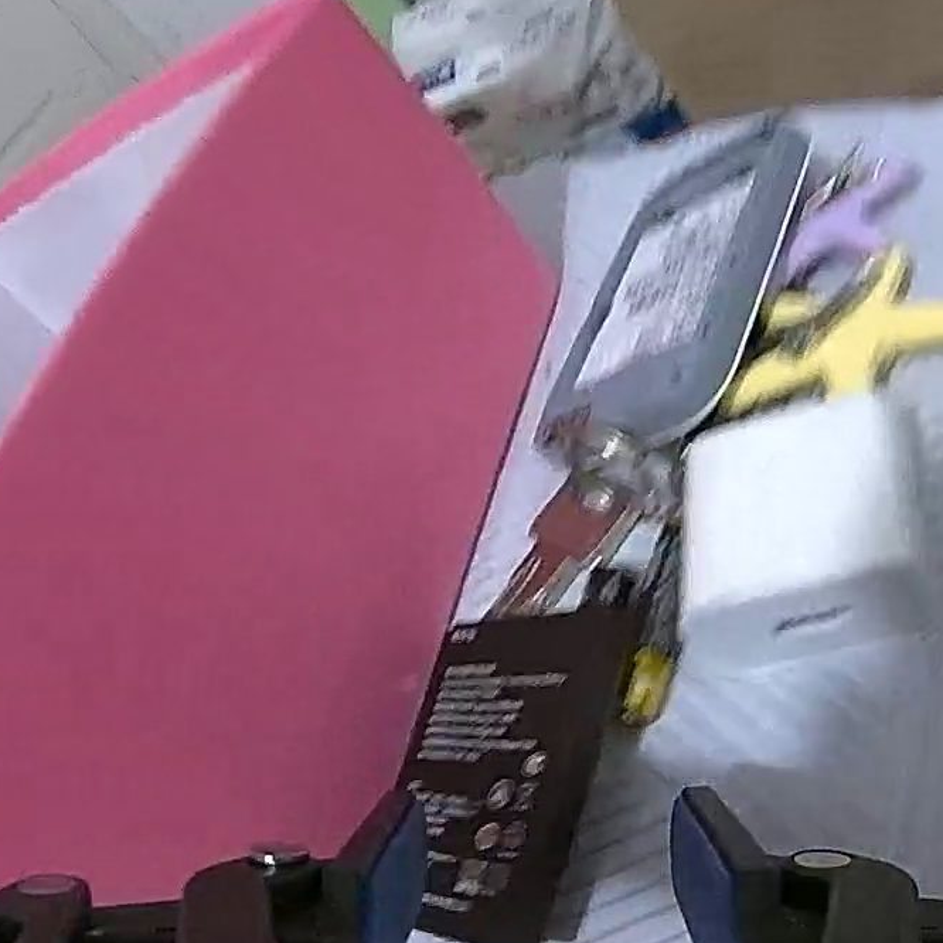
Which horizontal direction does the pink box at (206,509) take toward the yellow clip in this image, right or left?
[a] left
[b] right

[b] right

To drag the pink box at (206,509) across to the yellow clip, does it go up or down in the image?
[a] down
[b] up

[b] up

Direction check: does moving the pink box at (206,509) to the dark brown card mean going left or right in the image?
[a] left
[b] right

[b] right

Going by the photo, to move the pink box at (206,509) to where the white cube at (796,521) is, would you go right or left?
[a] right
[b] left

[a] right

Tell me if the pink box at (206,509) is up or down from the dark brown card in this photo.
[a] down
[b] up

[b] up

